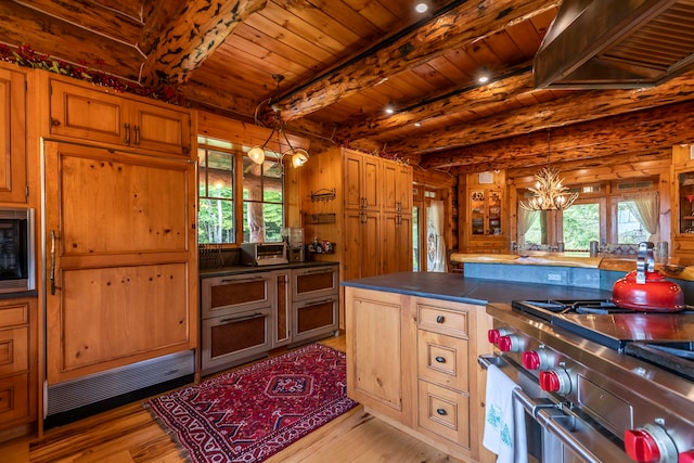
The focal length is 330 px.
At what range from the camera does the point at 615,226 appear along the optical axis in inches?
245

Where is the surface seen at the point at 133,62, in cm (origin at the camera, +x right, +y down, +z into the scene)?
(-188, -149, 287)

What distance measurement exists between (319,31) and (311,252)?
2.46 m

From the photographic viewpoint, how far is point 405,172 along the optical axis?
4941mm

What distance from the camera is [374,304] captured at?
2.04 metres

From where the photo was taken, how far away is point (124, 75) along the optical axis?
111 inches

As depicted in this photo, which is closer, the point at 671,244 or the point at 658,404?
the point at 658,404

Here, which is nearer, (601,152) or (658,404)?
(658,404)

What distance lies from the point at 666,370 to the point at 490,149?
5847 mm

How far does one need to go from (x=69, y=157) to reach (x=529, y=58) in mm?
3844

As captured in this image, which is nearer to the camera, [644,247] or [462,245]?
[644,247]

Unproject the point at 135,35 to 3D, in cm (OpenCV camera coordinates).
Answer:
(-180, -167, 276)

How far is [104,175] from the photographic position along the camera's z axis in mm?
2209

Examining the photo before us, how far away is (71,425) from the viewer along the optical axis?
6.87 ft

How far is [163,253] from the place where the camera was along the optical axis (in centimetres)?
245

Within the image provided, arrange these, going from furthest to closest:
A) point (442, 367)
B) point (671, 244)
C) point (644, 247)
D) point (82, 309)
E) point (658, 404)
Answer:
point (671, 244)
point (82, 309)
point (442, 367)
point (644, 247)
point (658, 404)

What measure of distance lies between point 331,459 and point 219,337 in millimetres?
1509

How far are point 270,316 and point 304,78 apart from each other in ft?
8.06

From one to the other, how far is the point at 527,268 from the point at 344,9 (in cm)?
218

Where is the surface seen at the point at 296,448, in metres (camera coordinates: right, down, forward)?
(-0.29, 1.24, 1.86)

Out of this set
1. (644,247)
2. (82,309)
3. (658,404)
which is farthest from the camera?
(82,309)

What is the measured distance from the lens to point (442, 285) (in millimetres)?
1948

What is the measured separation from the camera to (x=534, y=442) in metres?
1.08
